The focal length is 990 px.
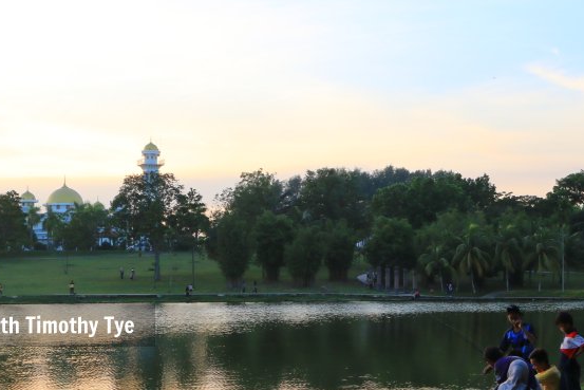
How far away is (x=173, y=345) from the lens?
31725mm

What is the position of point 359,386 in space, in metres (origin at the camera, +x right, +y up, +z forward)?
(1.44, -4.06, 20.80)

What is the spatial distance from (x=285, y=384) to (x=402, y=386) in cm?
262

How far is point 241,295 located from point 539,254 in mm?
23296

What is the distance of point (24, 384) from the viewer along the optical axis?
22.6m

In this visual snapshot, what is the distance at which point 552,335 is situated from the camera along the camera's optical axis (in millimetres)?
33930

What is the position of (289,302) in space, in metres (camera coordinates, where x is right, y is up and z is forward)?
(-0.11, -7.10, 64.96)

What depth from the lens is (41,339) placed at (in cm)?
3526

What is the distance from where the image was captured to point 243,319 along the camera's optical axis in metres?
45.3

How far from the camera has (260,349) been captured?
29936mm

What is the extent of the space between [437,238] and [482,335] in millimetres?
44731

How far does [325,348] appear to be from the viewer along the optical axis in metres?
29.9

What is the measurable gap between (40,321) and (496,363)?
127ft

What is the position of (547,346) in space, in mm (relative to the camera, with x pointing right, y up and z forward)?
(7858, -4646, 29827)

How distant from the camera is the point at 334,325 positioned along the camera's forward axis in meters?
41.5

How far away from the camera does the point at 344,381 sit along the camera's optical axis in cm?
2177
